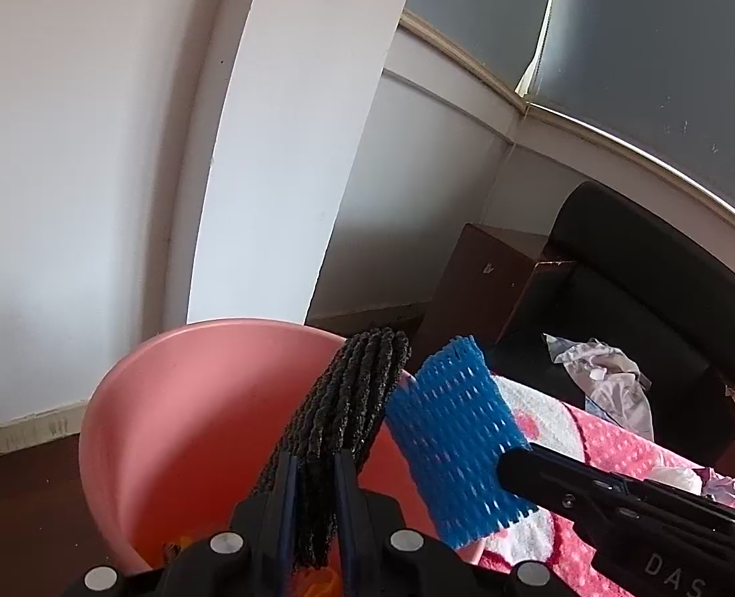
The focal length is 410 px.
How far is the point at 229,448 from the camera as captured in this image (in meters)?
0.30

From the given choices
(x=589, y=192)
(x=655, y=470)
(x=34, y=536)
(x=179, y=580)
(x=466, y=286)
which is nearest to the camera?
(x=179, y=580)

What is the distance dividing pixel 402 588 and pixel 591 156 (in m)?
1.60

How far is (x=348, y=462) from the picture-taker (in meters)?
0.11

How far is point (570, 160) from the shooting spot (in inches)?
53.59

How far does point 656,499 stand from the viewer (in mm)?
134

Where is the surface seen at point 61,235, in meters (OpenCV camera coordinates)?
(-0.473, -0.120, 0.514)

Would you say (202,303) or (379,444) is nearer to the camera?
(379,444)

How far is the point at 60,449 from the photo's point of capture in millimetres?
606

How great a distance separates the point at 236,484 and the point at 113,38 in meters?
0.61

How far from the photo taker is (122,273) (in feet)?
2.06

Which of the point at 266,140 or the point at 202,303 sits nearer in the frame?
the point at 266,140

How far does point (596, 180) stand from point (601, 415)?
3.127 feet

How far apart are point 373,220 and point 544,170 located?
77.1 centimetres

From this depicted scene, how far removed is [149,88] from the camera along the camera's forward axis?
50.7cm

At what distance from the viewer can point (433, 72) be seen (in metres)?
1.02

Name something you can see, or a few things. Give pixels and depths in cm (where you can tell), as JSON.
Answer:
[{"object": "black chair", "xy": [654, 310], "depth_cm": 104.8}, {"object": "blue sleeve", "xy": [454, 436], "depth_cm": 18.0}, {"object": "pink bucket", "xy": [160, 443], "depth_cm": 23.9}, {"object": "black foam net sleeve", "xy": [347, 403]}]

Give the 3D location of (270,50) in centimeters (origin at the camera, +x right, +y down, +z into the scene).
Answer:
(-12.4, -36.2, 50.3)
